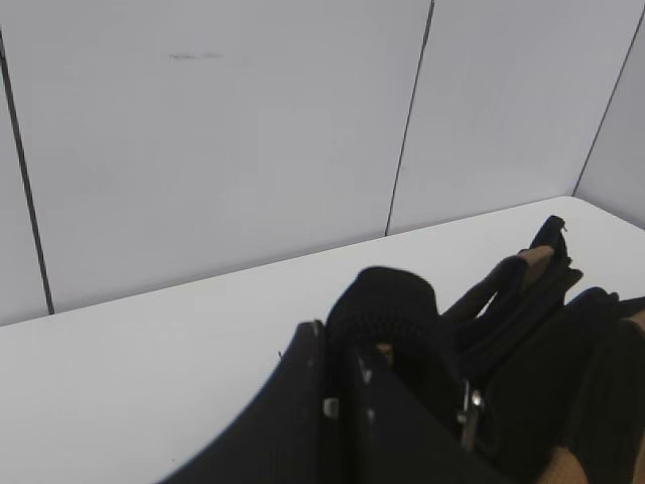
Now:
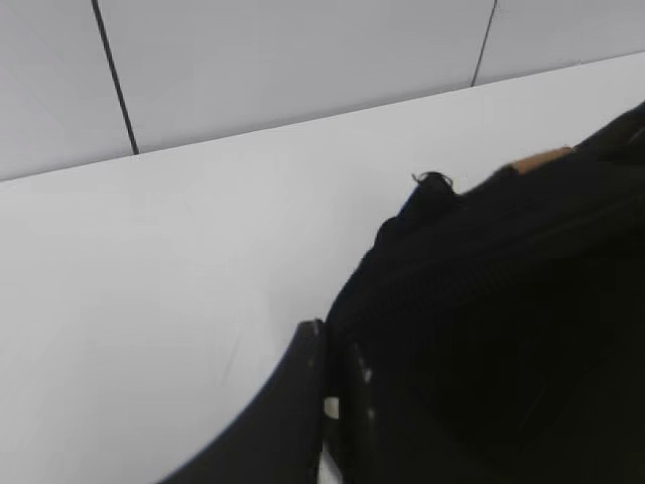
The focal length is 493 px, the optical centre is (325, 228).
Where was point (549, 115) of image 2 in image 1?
[454, 261]
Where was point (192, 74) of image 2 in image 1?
[117, 235]
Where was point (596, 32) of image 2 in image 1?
[486, 188]
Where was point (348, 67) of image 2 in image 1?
[270, 223]
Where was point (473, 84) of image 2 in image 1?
[386, 233]
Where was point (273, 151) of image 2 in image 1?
[197, 304]
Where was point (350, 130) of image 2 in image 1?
[273, 280]
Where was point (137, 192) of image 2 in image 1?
[49, 355]
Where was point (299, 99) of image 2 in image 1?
[224, 252]
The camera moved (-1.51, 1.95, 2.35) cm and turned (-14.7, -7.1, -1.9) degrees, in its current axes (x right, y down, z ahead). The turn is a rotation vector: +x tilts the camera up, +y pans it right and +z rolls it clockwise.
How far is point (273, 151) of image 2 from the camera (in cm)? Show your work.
Match in image 1: (197, 304)
Lens distortion: small
With the camera's turn undone = (197, 304) rotated by (14.7, 7.1, 1.9) degrees = (261, 173)
Disparity in y = 173 − 151 = 22 px
Pixels from centre = 173 − 228 = -55 px
Depth = (focal length × move down − pixels from centre × move ahead) ÷ disparity = (493 × 1.95 − (-55) × 2.35) ÷ 22 = (961.35 − (-129.25)) ÷ 22 = 1090.6 ÷ 22 = 49.6 cm
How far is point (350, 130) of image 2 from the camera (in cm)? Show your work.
Match in image 1: (273, 280)
Lens distortion: small
With the camera's turn undone = (273, 280) rotated by (14.7, 7.1, 1.9) degrees = (335, 152)
Disparity in y = 152 − 130 = 22 px
Pixels from centre = 152 − 228 = -76 px
Depth = (focal length × move down − pixels from centre × move ahead) ÷ disparity = (493 × 1.95 − (-76) × 2.35) ÷ 22 = (961.35 − (-178.6)) ÷ 22 = 1139.95 ÷ 22 = 51.8 cm
